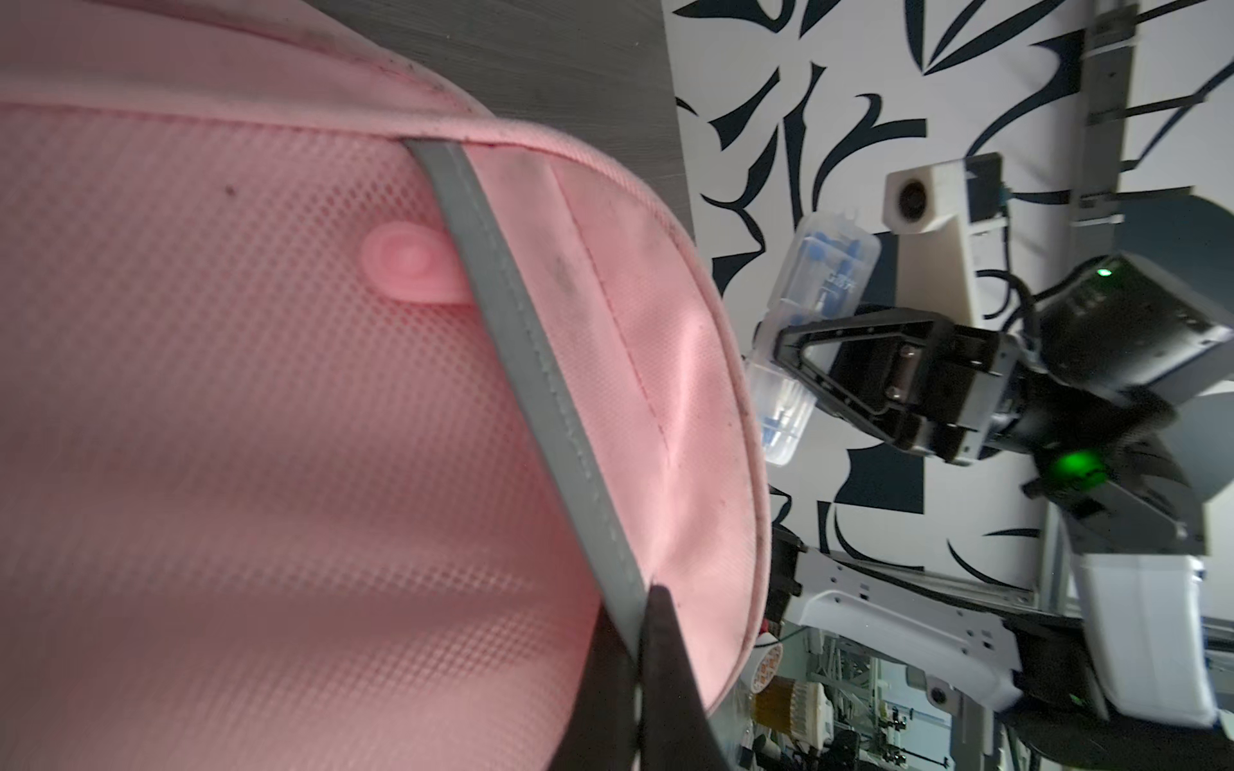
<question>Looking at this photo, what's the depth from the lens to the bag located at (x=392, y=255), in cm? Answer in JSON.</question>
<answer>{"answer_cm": 7.1}</answer>
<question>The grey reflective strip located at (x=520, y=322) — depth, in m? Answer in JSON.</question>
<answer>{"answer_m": 0.069}</answer>
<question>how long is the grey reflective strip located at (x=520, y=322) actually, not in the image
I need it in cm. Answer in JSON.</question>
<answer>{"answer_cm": 8.1}</answer>
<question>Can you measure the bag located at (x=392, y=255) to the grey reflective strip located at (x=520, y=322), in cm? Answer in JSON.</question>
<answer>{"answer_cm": 2.4}</answer>
